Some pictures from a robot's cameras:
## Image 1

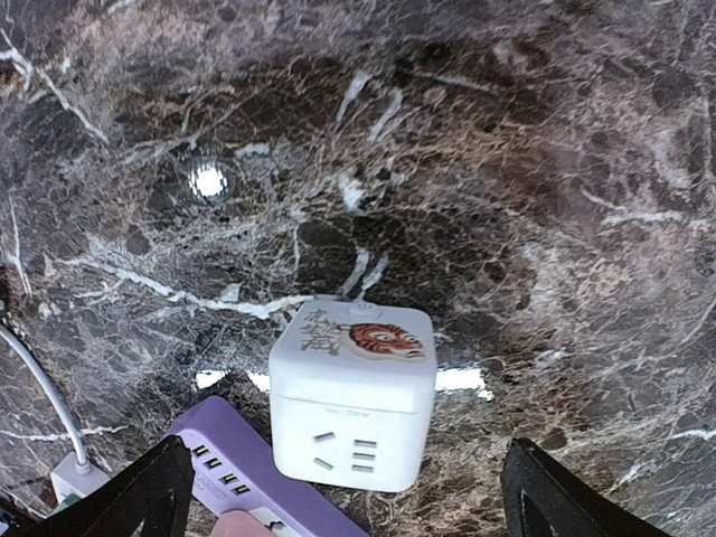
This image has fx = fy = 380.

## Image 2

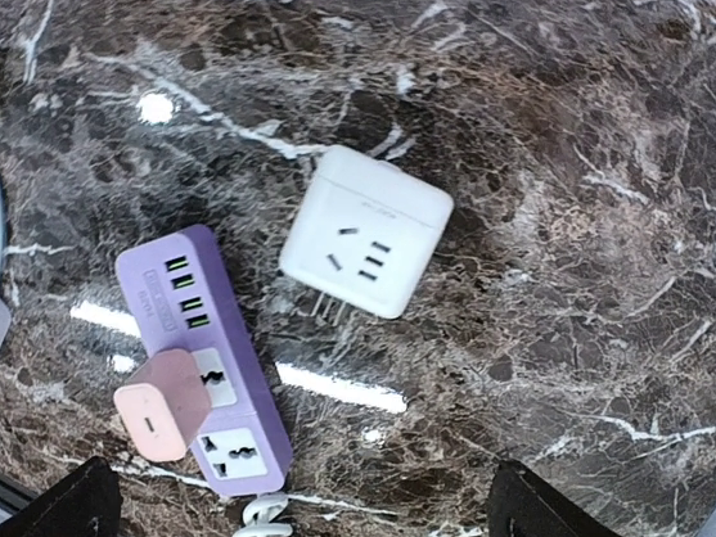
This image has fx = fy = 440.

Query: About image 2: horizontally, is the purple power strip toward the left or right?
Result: left
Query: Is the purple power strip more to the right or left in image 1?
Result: left
